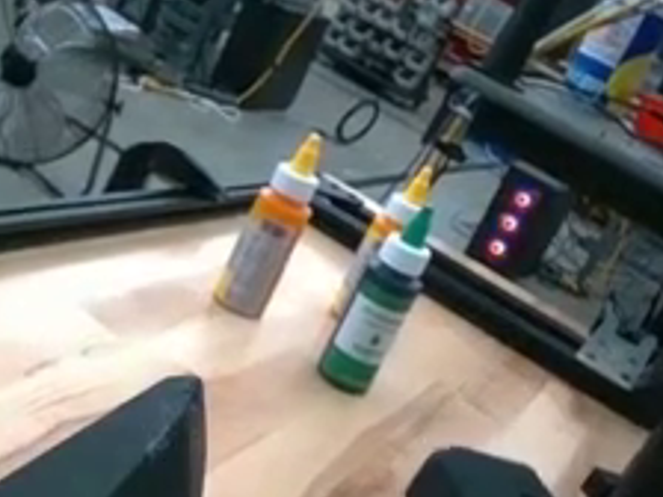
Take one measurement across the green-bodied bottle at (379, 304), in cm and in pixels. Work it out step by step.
Real span ≈ 12.3 cm
Edges: (338, 387), (428, 207)
Apparent span = sqrt((428 - 338)^2 + (387 - 207)^2) = 201 px
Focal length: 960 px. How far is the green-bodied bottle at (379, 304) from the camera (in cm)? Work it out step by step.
Distance from the camera = focal length * real span / apparent span = 960 * 12.3 / 201 = 58.7 cm
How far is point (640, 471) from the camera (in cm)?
31.9
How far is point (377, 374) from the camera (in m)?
0.645
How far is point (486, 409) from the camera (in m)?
0.676
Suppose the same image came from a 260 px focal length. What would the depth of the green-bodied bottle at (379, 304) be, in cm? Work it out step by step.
Distance from the camera = focal length * real span / apparent span = 260 * 12.3 / 201 = 15.9 cm
